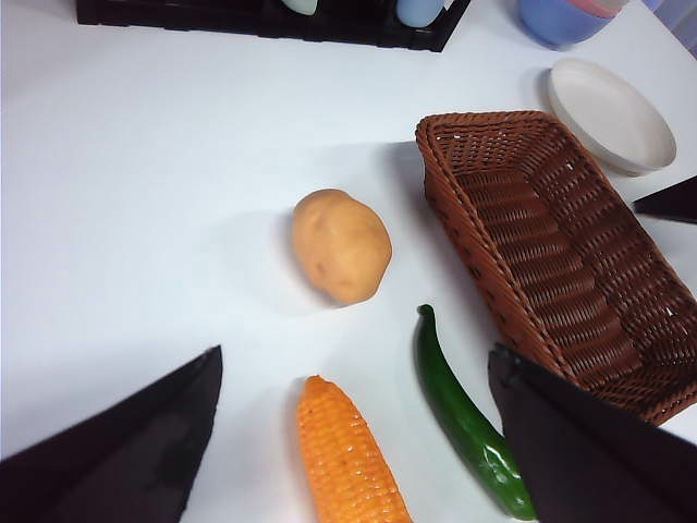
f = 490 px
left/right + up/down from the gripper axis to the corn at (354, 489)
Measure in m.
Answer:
0.001 m left / 0.133 m down
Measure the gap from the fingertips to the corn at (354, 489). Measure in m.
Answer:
0.160 m
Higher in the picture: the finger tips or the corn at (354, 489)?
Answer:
the finger tips
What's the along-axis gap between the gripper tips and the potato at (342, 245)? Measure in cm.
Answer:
19.5 cm
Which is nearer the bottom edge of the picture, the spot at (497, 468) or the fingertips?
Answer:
the spot at (497, 468)
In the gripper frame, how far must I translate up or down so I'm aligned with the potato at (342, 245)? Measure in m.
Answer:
0.032 m down
